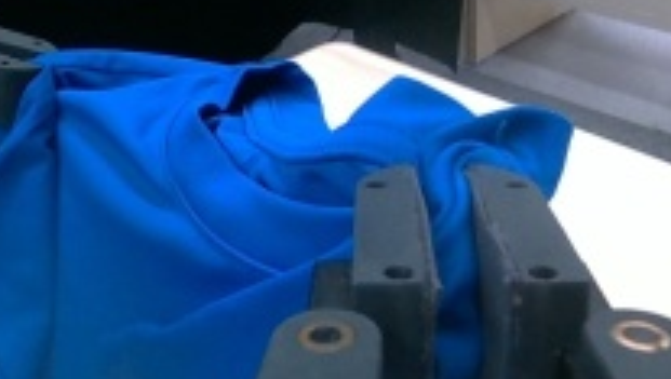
Q: Depth of the surface at (384,215) from the viewer? Reply in plain English.
A: Seen from the camera, the surface at (384,215) lies at a depth of 9 centimetres.
Q: The surface at (487,92) vs the surface at (286,348): is the first one farther from the camera?
A: yes
Q: If I'm looking through this camera, how far away is the surface at (620,357)? Reply in plain English.
A: Relative to the camera, the surface at (620,357) sits at a depth of 6 centimetres.
